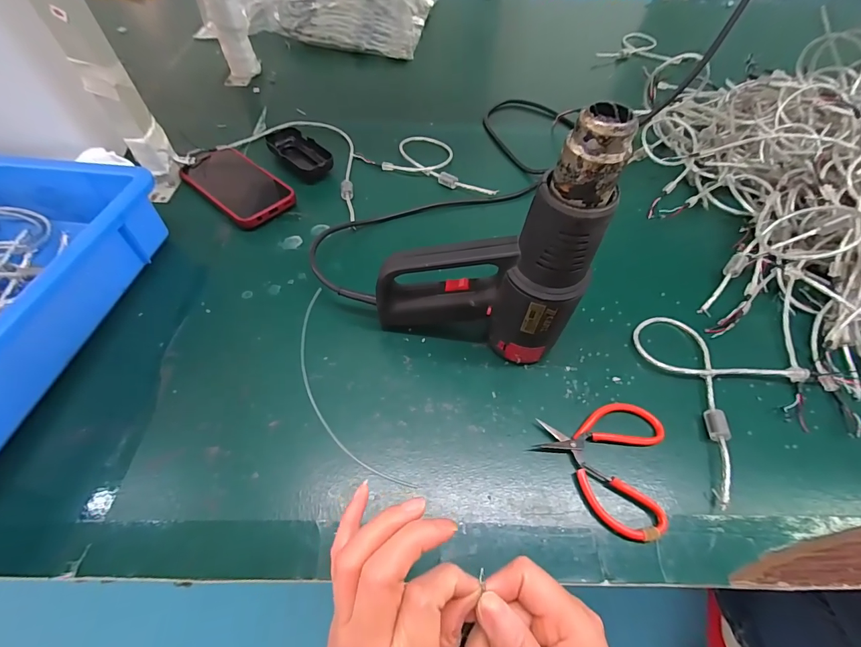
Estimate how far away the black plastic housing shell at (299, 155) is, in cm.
54.3
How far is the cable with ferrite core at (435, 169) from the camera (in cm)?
55.8
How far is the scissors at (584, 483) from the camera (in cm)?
32.6
